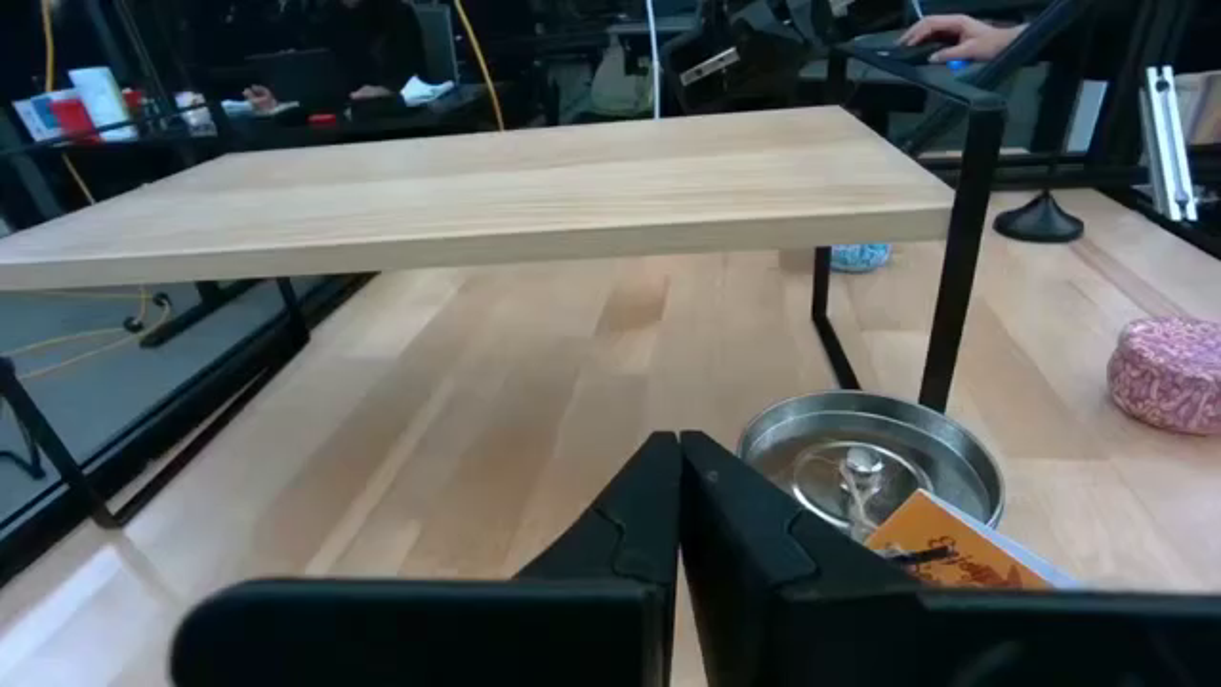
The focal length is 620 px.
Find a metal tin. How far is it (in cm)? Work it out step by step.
Position in the image: (849, 447)
Edges: (870, 394), (870, 523)
Size in pixels = 523 - 394 = 129 px
Real size ≈ 4.3 cm
Distance from the camera = focal length × real size / size in pixels = 620 × 4.3 / 129 = 20.7 cm
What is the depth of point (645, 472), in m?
0.086
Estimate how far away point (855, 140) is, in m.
0.309
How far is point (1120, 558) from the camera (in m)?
0.259
